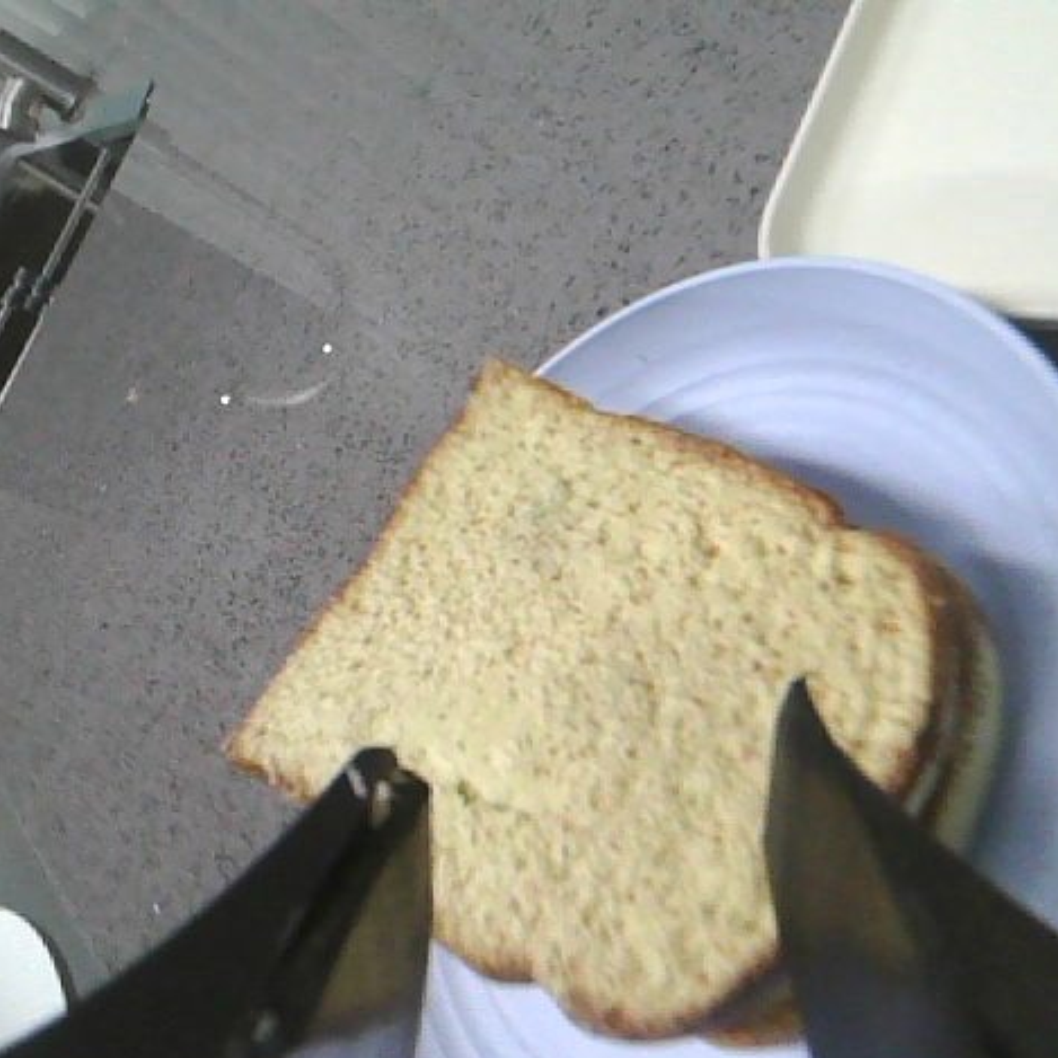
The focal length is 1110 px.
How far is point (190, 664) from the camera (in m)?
0.424
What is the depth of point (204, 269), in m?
0.590
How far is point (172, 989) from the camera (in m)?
0.071
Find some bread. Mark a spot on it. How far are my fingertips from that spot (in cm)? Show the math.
Where the fingertips would meet: at (597, 820), depth ≈ 11.7 cm
Bread: at (571, 630), depth ≈ 21.8 cm
Forward = object depth - fingertip depth = 21.8 - 11.7 = 10.1 cm
Right of the fingertips ≈ -0.2 cm
Down from the fingertips ≈ -0.9 cm
Straight-line distance = √(forward² + right² + down²) = √(10.1² + (-0.2)² + (-0.9)²) = 10.1 cm
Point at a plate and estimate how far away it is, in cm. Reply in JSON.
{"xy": [862, 377], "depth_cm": 23.9}
